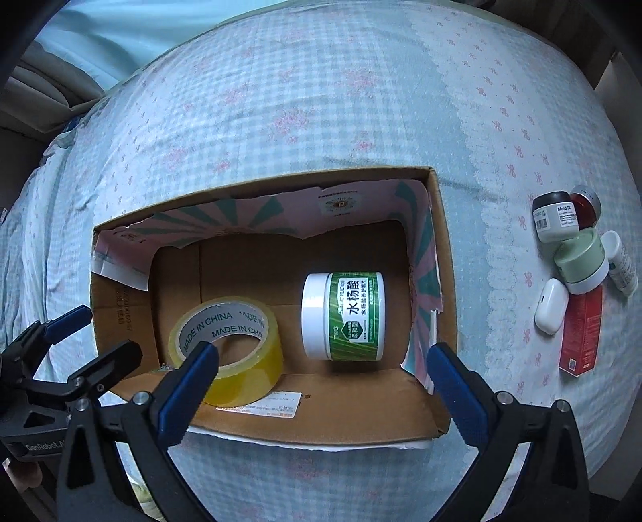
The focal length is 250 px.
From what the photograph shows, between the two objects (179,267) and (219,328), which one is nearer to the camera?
(219,328)

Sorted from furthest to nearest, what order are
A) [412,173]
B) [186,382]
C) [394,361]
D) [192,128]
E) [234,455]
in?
[192,128] → [234,455] → [394,361] → [412,173] → [186,382]

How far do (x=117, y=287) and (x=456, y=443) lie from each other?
1.321ft

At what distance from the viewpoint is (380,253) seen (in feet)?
0.701

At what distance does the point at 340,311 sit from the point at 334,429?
0.078m

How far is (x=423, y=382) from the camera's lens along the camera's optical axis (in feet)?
0.487

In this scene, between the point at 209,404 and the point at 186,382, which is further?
the point at 209,404

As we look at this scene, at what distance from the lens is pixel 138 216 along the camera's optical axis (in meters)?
0.162

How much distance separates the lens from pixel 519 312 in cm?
18.9

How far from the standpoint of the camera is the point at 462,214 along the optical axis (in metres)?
0.204

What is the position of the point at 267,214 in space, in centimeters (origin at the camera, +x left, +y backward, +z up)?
(4.0, -17.5, 4.4)

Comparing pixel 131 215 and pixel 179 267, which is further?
pixel 179 267

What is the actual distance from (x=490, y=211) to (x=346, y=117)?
0.179 metres

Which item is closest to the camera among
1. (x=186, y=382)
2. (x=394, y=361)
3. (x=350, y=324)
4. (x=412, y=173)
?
(x=186, y=382)

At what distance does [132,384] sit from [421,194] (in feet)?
1.009

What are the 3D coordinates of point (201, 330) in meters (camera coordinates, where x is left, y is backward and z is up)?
(0.114, -0.209, -0.052)

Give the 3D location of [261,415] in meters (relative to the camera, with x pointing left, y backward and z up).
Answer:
(0.043, -0.151, -0.100)

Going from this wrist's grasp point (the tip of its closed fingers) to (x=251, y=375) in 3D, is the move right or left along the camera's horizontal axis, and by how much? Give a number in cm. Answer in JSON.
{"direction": "left", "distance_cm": 5.1}

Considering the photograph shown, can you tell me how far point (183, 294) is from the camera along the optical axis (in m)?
0.247

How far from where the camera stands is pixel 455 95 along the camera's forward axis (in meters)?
0.205

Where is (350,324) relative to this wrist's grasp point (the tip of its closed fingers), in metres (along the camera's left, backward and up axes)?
(-0.017, -0.026, 0.005)

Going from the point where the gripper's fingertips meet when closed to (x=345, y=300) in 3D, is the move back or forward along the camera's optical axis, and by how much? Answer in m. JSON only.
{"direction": "forward", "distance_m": 0.030}

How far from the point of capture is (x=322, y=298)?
163 millimetres

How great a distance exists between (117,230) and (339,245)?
22.1cm

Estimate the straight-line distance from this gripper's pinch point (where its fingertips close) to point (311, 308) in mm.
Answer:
37

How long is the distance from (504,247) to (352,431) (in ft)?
0.701

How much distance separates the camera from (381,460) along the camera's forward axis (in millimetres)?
203
